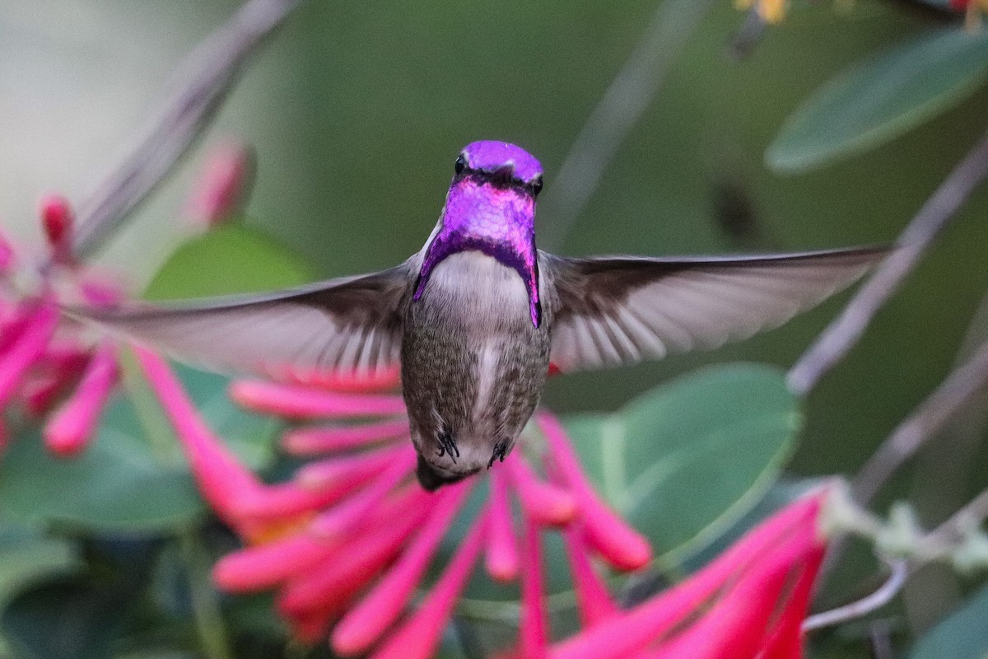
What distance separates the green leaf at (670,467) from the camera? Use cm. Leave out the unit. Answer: 29.9
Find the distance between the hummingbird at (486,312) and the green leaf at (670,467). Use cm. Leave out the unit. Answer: 9.3
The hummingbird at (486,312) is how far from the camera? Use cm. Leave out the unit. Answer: 21.4
